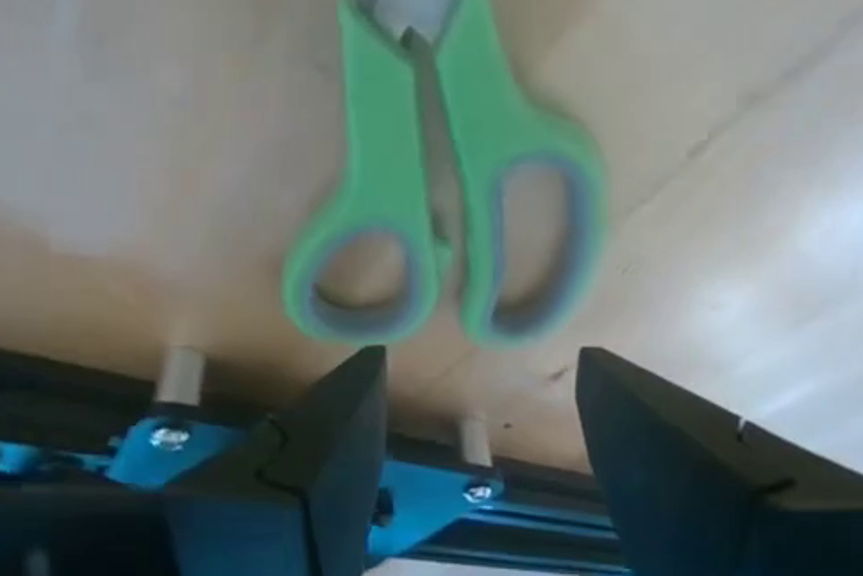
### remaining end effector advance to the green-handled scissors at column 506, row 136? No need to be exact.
3 centimetres.

